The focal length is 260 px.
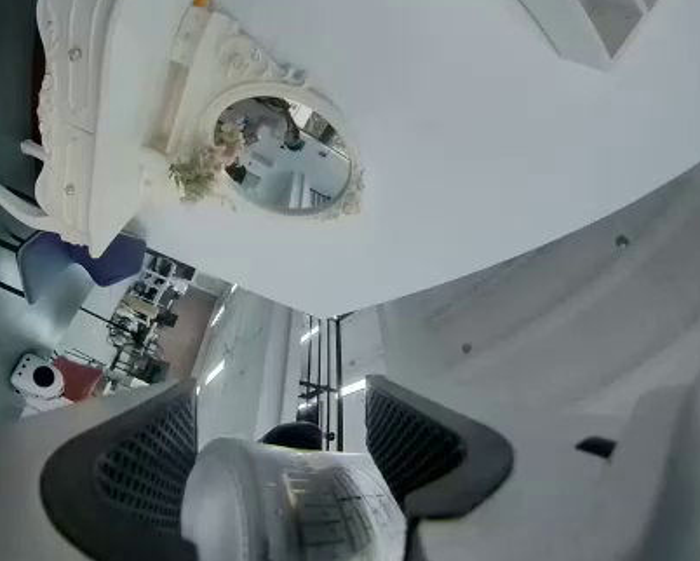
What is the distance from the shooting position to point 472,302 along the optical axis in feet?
16.48

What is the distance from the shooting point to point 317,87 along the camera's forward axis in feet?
2.45

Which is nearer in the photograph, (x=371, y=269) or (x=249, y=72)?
(x=249, y=72)

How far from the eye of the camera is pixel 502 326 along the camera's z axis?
4.49m

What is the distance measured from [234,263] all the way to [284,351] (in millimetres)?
2441

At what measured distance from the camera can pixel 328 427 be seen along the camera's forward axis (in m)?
3.57

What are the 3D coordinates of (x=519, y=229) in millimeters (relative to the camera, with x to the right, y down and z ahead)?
(907, -249, 1333)

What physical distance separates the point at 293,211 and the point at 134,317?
5.41 metres

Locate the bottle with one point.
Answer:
(303, 546)

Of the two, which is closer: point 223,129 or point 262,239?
point 223,129

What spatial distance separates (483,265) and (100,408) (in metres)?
1.69

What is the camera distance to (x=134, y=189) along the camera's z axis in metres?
0.72

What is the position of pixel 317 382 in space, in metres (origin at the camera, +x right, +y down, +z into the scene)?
(-0.440, 1.548, 3.885)

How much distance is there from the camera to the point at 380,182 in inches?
41.17

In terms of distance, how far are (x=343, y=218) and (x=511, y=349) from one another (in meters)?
4.37

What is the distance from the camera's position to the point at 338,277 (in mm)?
1476

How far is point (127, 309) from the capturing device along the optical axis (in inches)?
166.78

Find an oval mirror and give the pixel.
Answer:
[282, 152]

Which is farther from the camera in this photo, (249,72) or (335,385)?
(335,385)
